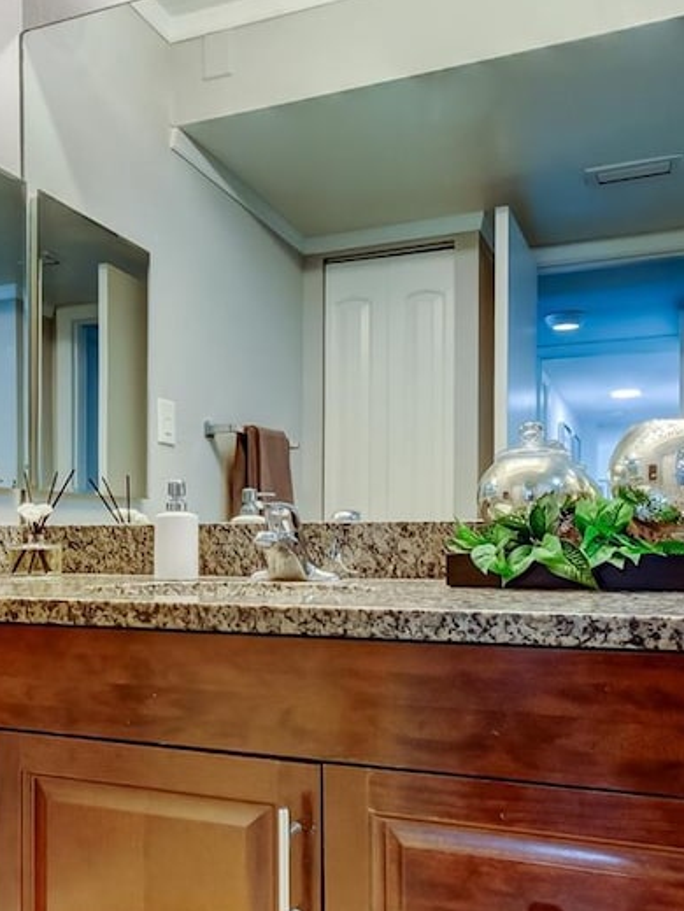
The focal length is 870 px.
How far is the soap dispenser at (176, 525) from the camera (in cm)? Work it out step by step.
Edge pixels: (176, 479), (176, 582)
Real span ≈ 18.1 cm
Span in pixels = 582 - 479 = 103 px
Depth = focal length * real span / span in pixels = 870 * 18.1 / 103 = 152.9 cm
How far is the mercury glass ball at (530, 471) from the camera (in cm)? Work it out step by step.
Edge pixels: (477, 512), (595, 484)
Real span ≈ 19.2 cm
Span in pixels = sqrt((595 - 477)^2 + (512 - 484)^2) = 121 px
Depth = focal length * real span / span in pixels = 870 * 19.2 / 121 = 138.0 cm
